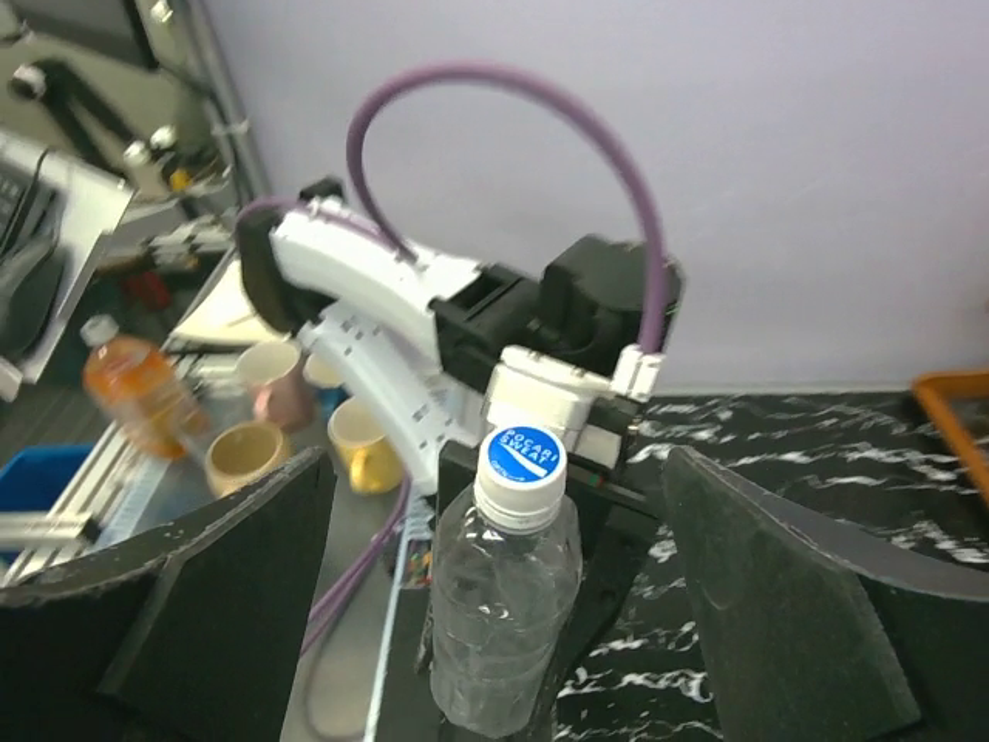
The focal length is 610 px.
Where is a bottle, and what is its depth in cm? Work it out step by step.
Pixel: (506, 568)
Endpoints: (433, 576), (578, 586)
Apparent size = √((578 - 433)² + (586 - 576)²) = 145 px
True size ≈ 5.5 cm
Distance = focal length · true size / apparent size = 610 · 5.5 / 145 = 23.1 cm
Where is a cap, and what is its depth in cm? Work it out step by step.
Pixel: (519, 483)
Endpoints: (511, 531), (531, 426)
Apparent size = √((531 - 511)² + (531 - 426)²) = 107 px
True size ≈ 3.5 cm
Distance = focal length · true size / apparent size = 610 · 3.5 / 107 = 20.0 cm
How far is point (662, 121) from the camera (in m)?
0.649
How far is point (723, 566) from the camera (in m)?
0.106
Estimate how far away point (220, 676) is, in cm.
9.0
